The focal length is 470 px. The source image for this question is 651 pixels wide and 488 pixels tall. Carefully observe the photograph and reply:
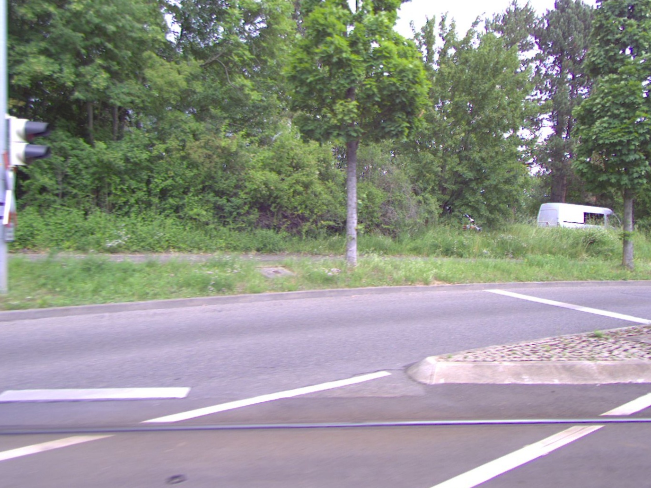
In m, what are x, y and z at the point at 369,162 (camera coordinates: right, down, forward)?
(1.78, -3.19, 18.93)

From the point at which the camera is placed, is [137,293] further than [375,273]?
No

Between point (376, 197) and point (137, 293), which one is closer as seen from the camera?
point (137, 293)

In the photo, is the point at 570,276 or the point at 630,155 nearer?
the point at 570,276

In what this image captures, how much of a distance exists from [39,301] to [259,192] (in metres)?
9.22

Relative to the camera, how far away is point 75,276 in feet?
27.4

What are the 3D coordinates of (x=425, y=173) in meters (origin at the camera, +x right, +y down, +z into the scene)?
(4.47, -3.07, 21.01)

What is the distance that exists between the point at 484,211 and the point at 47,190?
1634 centimetres

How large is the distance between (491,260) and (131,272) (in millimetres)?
9907

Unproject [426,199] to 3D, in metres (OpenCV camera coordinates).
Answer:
(4.57, -1.94, 21.17)

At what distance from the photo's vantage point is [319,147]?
18288 mm

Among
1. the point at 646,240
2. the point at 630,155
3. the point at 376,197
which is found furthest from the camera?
the point at 646,240

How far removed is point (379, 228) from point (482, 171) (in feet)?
20.0

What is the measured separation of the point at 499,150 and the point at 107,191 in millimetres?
17115

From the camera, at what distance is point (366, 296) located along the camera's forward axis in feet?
30.0

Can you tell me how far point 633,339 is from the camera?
5.86 m

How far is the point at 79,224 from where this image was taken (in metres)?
12.6

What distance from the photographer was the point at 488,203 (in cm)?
2093

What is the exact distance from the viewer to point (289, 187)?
16.4 meters

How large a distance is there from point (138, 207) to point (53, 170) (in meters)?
2.50

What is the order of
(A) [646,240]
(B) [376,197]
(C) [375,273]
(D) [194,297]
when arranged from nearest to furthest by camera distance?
(D) [194,297]
(C) [375,273]
(B) [376,197]
(A) [646,240]

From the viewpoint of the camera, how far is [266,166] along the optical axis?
15729 mm

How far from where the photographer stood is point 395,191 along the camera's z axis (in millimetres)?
18734
